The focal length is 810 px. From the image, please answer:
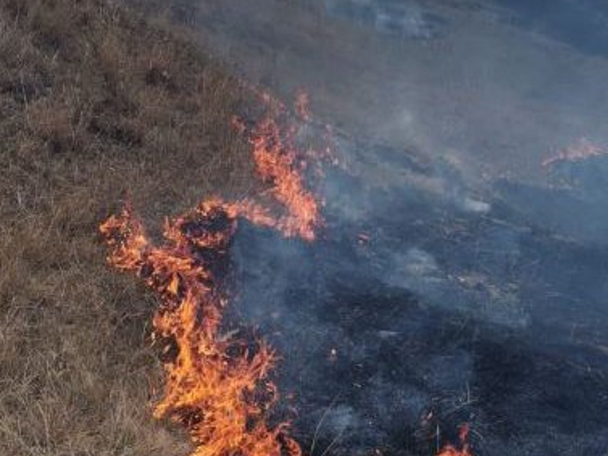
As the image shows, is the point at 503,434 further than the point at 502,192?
No

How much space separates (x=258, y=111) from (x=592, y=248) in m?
4.33

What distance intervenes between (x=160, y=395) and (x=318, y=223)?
11.5 feet

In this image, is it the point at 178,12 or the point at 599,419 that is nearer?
the point at 599,419

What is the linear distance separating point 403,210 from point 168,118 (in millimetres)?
2799

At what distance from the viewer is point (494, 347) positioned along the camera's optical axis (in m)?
5.84

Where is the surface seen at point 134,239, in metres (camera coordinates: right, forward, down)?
(-1.29, 6.42, 0.10)

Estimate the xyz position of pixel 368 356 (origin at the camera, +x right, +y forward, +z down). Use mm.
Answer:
(454, 5608, 904)

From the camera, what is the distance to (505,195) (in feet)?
37.4

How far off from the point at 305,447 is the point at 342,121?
28.0ft

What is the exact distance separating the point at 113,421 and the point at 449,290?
365 cm

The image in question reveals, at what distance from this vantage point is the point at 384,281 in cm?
702

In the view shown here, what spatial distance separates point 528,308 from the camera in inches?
274

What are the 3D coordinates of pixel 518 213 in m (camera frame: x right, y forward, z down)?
(2.80, 10.42, -0.19)

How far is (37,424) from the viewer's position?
404 centimetres

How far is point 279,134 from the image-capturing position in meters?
10.0

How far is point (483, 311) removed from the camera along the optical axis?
6.68 m

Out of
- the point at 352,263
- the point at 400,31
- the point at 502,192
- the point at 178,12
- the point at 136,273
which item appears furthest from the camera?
the point at 400,31

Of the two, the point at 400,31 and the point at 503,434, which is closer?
the point at 503,434

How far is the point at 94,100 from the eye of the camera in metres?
8.32

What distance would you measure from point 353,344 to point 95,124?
12.3ft

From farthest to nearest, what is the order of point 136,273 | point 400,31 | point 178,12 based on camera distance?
point 400,31 > point 178,12 > point 136,273

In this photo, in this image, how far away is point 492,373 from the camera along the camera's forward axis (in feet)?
18.0
